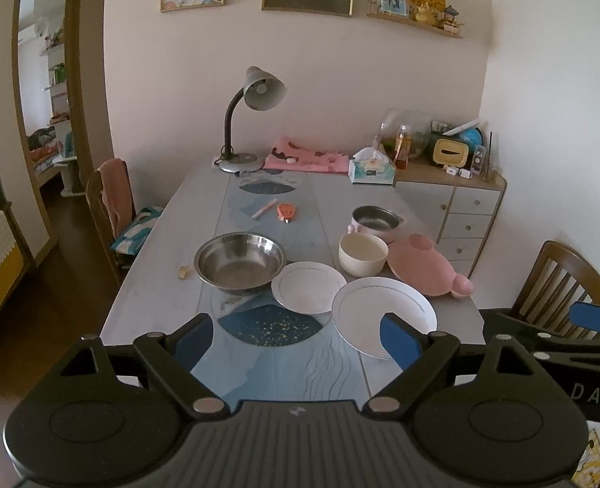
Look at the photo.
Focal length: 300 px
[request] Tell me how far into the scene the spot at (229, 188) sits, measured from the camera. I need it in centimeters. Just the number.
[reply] 101
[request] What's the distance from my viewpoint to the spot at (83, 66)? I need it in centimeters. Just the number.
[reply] 184
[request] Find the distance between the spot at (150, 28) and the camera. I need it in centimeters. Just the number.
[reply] 95
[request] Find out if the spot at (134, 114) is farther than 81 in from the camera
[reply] Nope.
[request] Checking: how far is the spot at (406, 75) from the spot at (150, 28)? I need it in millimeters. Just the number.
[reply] 1204
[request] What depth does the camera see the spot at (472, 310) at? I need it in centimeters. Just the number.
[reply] 58
